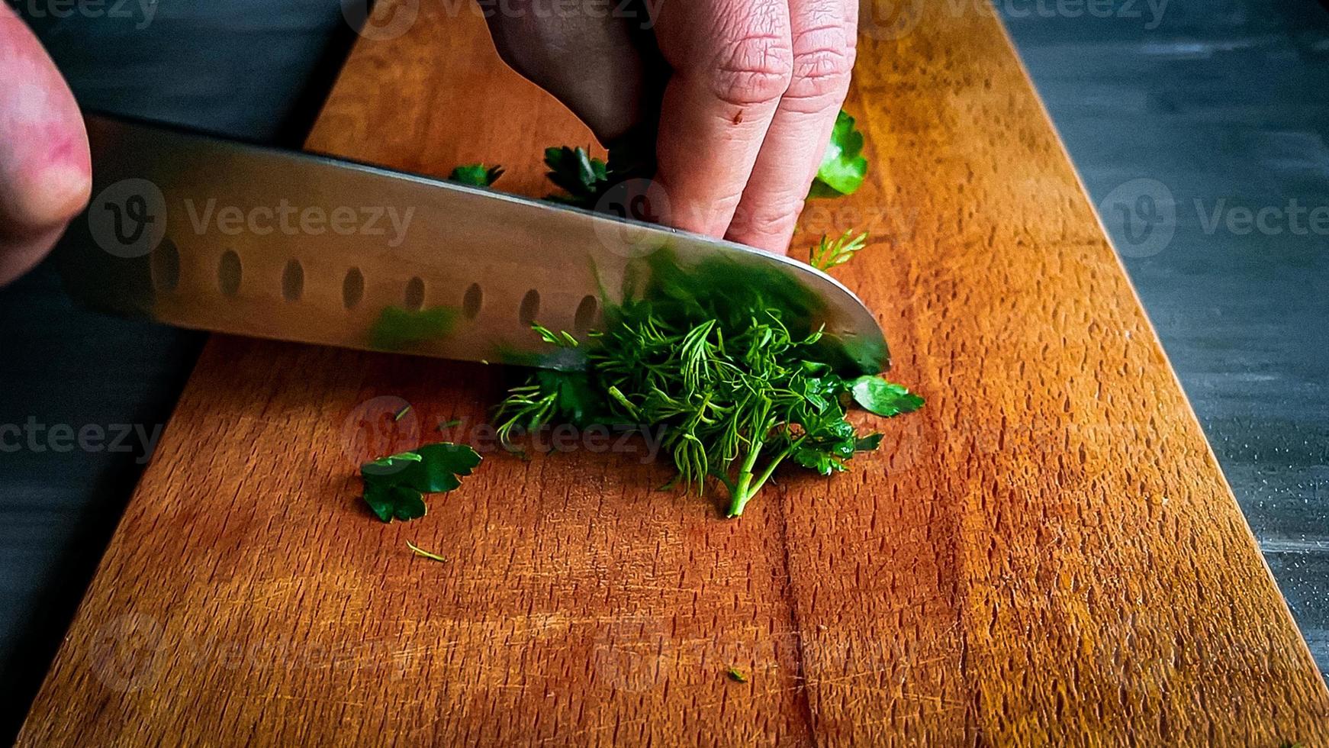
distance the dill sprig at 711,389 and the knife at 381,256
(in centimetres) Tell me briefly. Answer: 7.3 centimetres or so.
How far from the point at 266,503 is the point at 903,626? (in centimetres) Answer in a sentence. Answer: They're about 12.7 centimetres apart.
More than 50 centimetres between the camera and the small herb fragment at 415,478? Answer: nope
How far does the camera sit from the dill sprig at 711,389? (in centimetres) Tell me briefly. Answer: 30.1 centimetres or so.
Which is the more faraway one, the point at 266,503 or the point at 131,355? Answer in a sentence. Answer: It's the point at 131,355.
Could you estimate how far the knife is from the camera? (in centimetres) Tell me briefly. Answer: Estimated at 30.9 centimetres.
